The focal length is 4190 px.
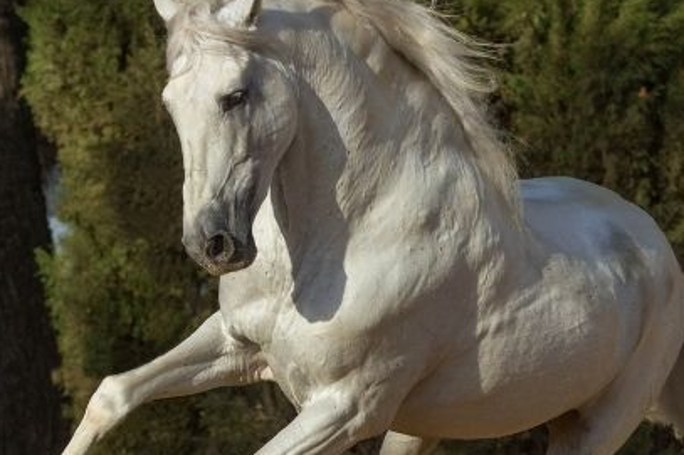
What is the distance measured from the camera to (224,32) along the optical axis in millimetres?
11206

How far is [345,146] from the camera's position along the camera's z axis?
39.0ft

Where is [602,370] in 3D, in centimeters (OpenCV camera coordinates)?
(82, 45, 1315)

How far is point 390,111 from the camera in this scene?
12116 mm

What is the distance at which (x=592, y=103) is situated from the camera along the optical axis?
59.6ft

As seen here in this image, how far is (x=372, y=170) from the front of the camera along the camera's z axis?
11.9 m

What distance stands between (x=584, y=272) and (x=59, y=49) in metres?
5.66

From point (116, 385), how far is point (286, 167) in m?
0.81

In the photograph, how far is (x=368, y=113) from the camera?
39.3 ft

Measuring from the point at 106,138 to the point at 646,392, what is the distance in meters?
4.71

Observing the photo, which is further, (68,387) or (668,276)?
(68,387)

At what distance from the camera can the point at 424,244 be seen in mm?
11899

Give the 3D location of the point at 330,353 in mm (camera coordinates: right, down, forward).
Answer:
(-32, 347, 11535)

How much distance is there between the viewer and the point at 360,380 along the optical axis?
1163 cm

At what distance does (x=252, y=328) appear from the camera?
1183 centimetres

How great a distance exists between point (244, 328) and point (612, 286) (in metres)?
1.68

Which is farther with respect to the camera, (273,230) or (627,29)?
(627,29)

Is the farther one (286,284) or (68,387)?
(68,387)

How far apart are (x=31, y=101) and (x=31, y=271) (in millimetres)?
1831

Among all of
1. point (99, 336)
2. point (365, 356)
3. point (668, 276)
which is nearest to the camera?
point (365, 356)

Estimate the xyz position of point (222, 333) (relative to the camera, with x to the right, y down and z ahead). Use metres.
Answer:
(-0.35, 0.31, 12.17)

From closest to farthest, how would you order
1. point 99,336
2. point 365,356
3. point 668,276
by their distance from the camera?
point 365,356 < point 668,276 < point 99,336

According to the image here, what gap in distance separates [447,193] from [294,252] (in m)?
0.59
